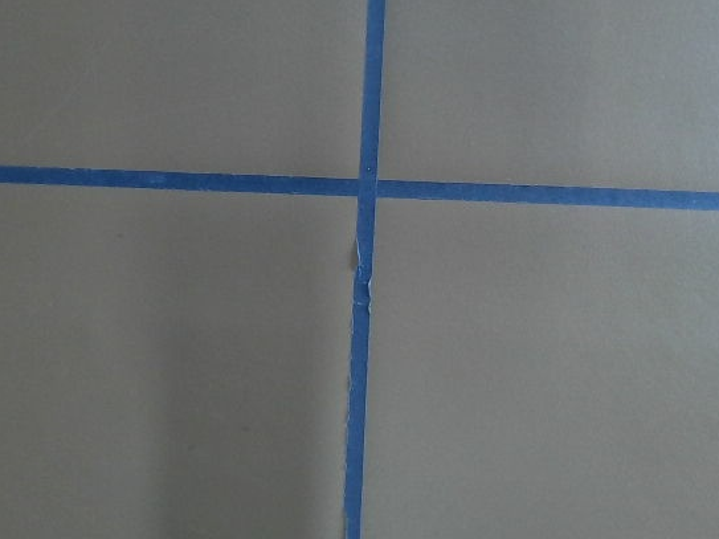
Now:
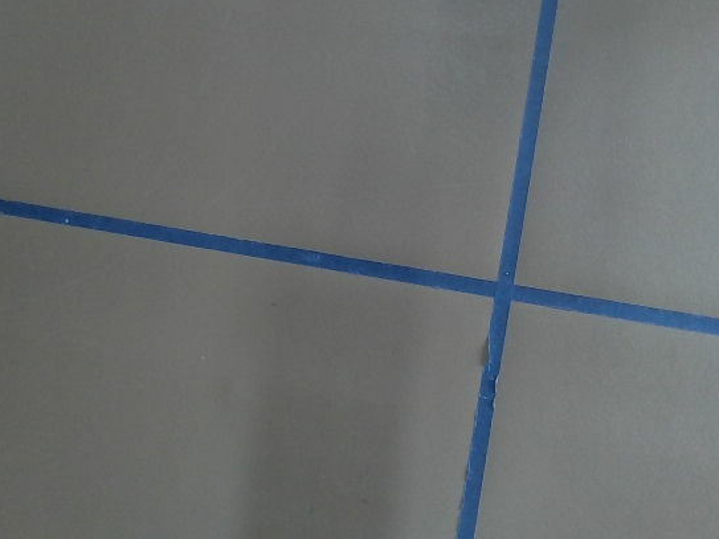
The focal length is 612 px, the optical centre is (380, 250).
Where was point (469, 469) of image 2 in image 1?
[351, 379]
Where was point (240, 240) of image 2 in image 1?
[72, 170]
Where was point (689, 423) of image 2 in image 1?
[571, 300]
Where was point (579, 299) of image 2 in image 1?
[446, 187]
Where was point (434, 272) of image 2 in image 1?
[291, 177]
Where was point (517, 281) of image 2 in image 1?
[380, 176]
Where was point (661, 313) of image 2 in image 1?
[533, 190]
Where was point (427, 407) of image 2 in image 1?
[299, 322]
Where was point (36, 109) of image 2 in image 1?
out of view
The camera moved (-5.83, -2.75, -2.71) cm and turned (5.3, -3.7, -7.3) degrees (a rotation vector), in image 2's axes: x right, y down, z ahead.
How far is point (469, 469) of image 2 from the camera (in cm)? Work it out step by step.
Match in image 1: (351, 379)
Lens distortion: small
Without the rotation = (351, 379) rotated by (-5.3, 3.7, 7.3) degrees = (370, 437)
Parallax in x = 370 - 469 = -99 px
Pixels from centre = 370 - 380 = -10 px
Depth = (focal length * move right - pixels from centre * move ahead) / parallax = (612 * (-5.83) - (-10) * (-2.71)) / (-99) = (-3567.96 - 27.1) / (-99) = -3595.06 / (-99) = 36.3 cm
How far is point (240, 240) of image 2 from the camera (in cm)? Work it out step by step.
Match in image 1: (72, 170)
Lens distortion: small
Without the rotation = (72, 170) rotated by (-5.3, 3.7, 7.3) degrees = (131, 194)
Parallax in x = 131 - 240 = -109 px
Pixels from centre = 131 - 380 = -249 px
Depth = (focal length * move right - pixels from centre * move ahead) / parallax = (612 * (-5.83) - (-249) * (-2.71)) / (-109) = (-3567.96 - 674.79) / (-109) = -4242.75 / (-109) = 38.9 cm
